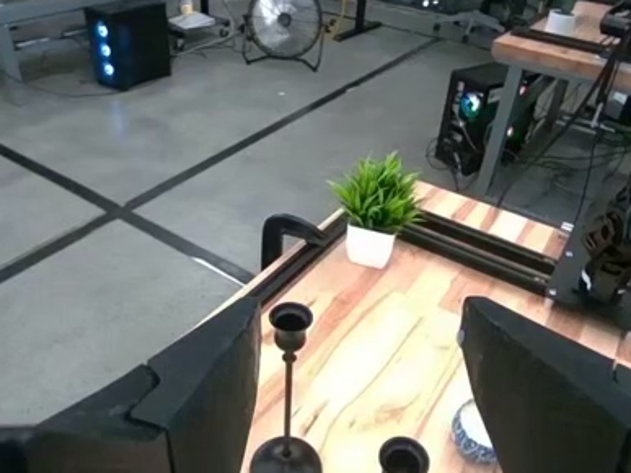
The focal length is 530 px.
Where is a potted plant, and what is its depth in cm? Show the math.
Location: (375, 188)
Opposite edges: (368, 159), (391, 249)
Apparent size = √((391 − 368)² + (249 − 159)²) = 93 px
Physical size ≈ 13.4 cm
Depth = focal length × physical size / apparent size = 530 × 13.4 / 93 = 76.4 cm
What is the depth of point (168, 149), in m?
3.048
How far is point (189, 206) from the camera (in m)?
2.572
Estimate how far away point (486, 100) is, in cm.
269.8
